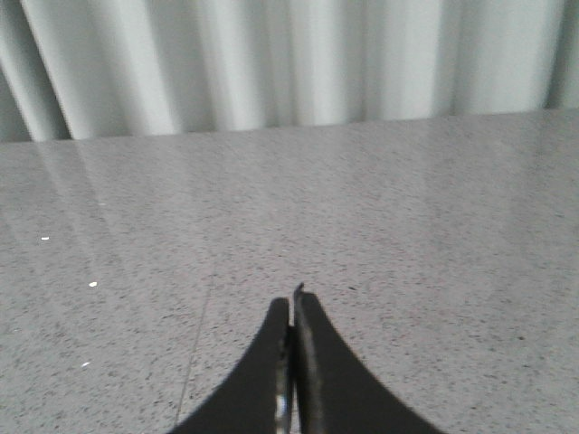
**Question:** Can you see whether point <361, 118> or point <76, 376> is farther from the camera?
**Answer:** Point <361, 118>.

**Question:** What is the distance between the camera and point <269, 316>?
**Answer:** 4.0 in.

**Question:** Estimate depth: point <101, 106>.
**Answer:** 26.9 in.

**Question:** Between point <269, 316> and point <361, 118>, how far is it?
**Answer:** 24.9 in.

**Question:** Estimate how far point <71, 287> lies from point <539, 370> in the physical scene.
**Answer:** 14.9 in.

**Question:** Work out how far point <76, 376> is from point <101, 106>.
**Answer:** 18.6 in.

